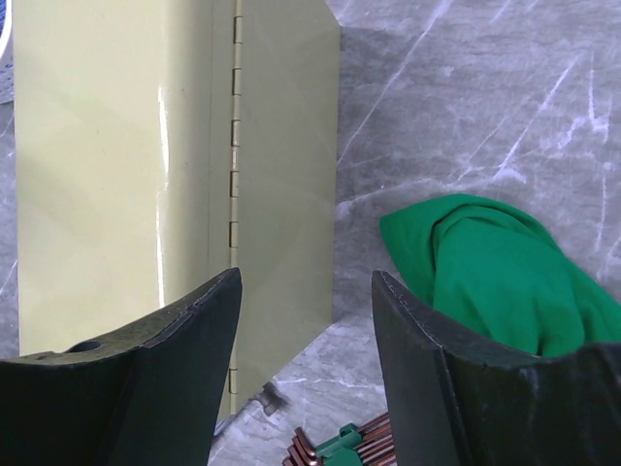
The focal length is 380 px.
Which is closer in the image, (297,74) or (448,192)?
(297,74)

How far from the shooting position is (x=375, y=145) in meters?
0.338

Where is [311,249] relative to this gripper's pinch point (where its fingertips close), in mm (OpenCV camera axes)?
(0, -4, 148)

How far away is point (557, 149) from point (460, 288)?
0.134 m

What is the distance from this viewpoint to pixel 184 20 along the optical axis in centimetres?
16.4

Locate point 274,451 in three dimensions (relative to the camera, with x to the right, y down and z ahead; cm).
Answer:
(-4.5, 22.4, 38.5)

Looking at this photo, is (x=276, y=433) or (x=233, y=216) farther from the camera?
(x=276, y=433)

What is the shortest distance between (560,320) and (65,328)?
30.0cm

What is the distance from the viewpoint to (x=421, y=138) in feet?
1.063

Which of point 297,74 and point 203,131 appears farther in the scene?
point 297,74

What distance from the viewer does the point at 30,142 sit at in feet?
0.709

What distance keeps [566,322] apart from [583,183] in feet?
0.362

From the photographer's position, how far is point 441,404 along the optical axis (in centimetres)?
6.3

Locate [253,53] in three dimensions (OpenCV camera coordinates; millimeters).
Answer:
(-33, -91, 196)

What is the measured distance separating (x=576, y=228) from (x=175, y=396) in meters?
0.310

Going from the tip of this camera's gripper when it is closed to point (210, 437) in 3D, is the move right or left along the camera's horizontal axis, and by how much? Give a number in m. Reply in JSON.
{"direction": "left", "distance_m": 0.026}

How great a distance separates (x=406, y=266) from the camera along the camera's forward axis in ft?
1.022

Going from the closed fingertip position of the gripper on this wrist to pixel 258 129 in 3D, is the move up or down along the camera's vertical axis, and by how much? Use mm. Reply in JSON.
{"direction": "up", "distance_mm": 73}

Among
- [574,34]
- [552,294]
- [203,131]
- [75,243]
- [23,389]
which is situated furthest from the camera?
[574,34]

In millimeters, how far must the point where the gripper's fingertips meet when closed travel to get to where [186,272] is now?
57

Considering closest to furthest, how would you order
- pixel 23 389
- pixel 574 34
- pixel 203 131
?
1. pixel 23 389
2. pixel 203 131
3. pixel 574 34

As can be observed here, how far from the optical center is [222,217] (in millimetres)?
183

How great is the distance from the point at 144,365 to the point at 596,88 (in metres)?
0.346

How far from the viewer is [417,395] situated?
3.10 inches

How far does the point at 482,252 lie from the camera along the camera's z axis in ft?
0.872

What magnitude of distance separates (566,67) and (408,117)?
122mm

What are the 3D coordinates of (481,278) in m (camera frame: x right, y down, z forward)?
(0.113, 0.033, 0.263)
